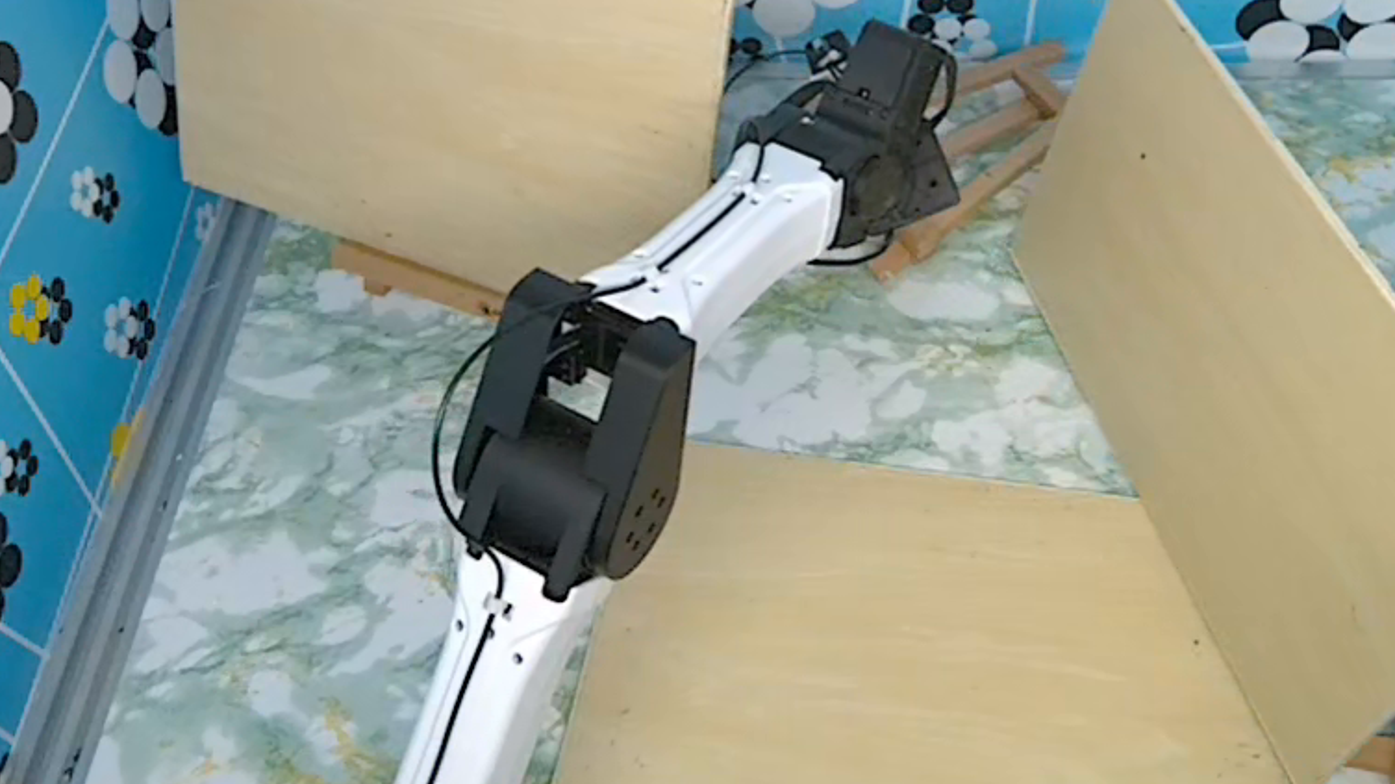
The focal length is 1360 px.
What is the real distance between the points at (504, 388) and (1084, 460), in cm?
49.6
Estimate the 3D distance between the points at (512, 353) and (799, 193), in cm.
18.9
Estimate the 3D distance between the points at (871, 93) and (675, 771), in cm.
43.9
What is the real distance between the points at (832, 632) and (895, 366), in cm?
21.9
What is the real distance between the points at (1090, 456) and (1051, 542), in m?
0.078
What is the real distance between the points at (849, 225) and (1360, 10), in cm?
66.1
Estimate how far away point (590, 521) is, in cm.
62.3
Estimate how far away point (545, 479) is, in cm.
63.1
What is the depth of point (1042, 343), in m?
1.043
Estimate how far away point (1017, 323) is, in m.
1.062
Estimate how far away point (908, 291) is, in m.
1.081
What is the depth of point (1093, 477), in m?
0.978
